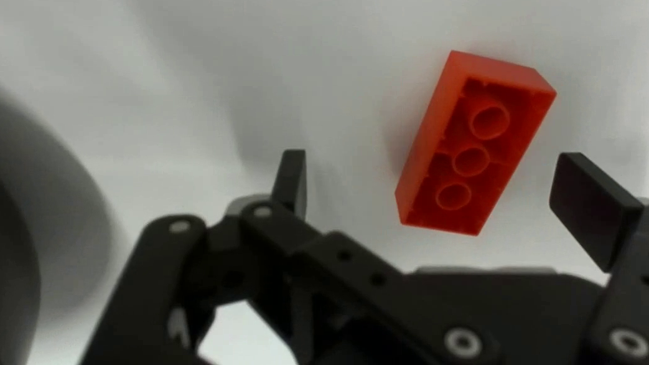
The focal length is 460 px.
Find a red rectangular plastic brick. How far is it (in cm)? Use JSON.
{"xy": [493, 98], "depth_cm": 14.5}
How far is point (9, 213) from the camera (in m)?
0.158
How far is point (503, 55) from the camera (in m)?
0.160
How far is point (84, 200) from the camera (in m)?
0.190
